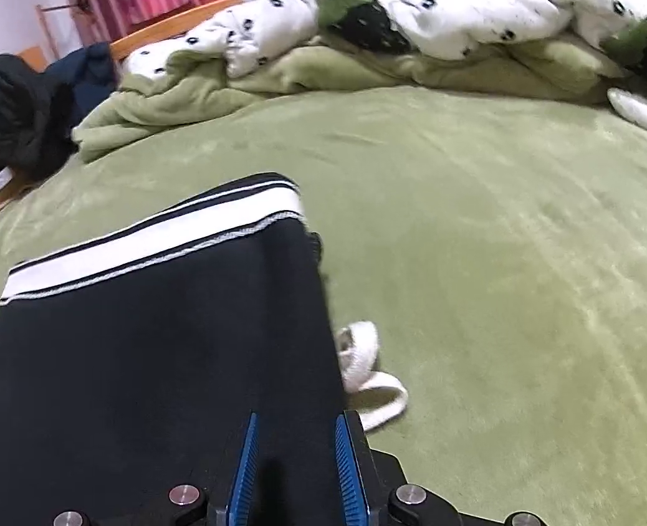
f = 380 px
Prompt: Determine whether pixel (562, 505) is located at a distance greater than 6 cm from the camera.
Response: yep

